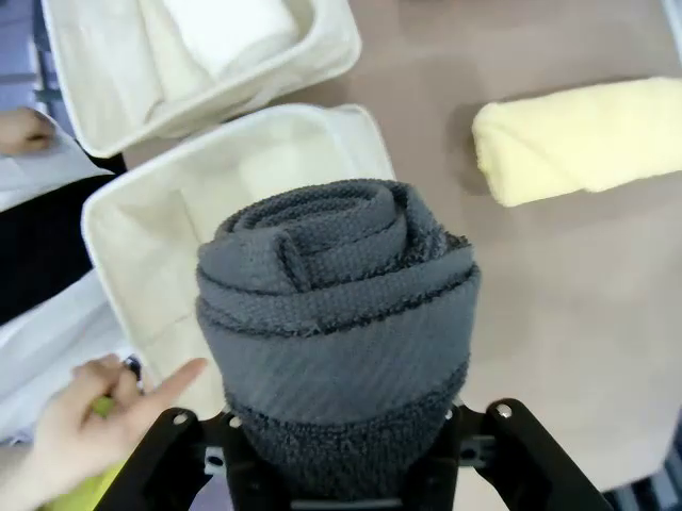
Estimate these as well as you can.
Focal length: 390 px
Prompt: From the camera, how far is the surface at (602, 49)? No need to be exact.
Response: 0.25 m

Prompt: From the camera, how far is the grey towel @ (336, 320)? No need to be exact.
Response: 0.07 m

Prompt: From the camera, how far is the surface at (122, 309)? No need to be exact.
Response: 0.28 m

